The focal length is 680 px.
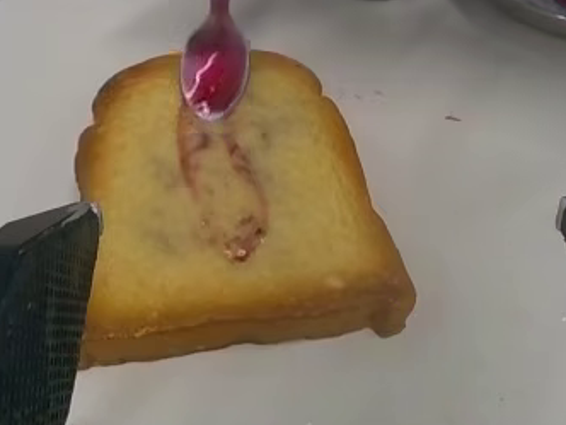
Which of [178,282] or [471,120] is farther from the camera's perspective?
[471,120]

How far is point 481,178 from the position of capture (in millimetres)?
273

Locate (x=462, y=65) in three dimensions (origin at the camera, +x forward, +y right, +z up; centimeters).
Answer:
(31.9, 8.6, 7.0)

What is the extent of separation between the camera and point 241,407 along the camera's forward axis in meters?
0.208

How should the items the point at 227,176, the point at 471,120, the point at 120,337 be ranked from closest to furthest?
the point at 120,337 < the point at 227,176 < the point at 471,120

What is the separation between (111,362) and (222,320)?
38mm

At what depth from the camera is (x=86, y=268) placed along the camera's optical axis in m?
0.098

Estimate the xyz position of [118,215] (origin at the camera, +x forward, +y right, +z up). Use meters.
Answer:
(0.228, -0.056, -0.001)

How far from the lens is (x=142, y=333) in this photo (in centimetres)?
20.5

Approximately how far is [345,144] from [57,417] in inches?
7.21

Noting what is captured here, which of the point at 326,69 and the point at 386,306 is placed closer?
the point at 386,306

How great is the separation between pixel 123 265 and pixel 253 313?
0.044 meters

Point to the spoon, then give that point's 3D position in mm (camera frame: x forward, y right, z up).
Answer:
(217, 34), at (260, -26, 69)

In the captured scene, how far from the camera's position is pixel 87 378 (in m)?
0.211

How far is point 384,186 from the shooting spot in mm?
268

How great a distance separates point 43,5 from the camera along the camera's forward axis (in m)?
0.331

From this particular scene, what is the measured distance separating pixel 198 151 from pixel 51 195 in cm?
6.0

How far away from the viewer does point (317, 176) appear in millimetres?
241
